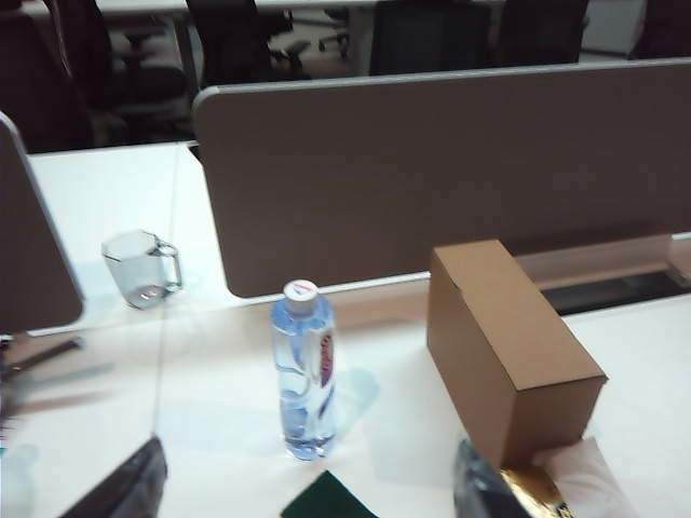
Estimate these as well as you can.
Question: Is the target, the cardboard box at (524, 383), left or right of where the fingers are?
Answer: right

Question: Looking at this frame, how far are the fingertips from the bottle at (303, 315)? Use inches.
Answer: around 15 inches

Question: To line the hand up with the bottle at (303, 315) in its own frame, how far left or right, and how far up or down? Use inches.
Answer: left: 2 inches / down: 8 inches

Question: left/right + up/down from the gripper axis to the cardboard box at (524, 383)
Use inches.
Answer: right: 6 inches / down: 9 inches

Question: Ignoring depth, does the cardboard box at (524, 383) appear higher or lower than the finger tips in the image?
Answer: higher

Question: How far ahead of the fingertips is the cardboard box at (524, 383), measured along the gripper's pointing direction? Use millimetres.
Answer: around 277 millimetres

